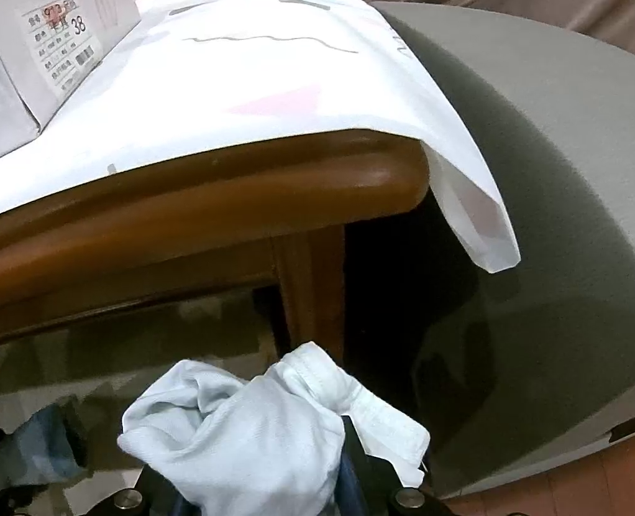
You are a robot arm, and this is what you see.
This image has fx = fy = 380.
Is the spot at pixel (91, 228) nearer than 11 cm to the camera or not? yep
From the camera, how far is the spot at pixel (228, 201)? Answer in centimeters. 8.5 cm
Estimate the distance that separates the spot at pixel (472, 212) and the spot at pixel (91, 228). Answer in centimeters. 10.1 cm
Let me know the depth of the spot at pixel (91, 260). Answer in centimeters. 8.4 cm
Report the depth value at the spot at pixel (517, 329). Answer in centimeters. 17.9 cm
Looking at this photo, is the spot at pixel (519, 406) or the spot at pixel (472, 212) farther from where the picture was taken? the spot at pixel (519, 406)
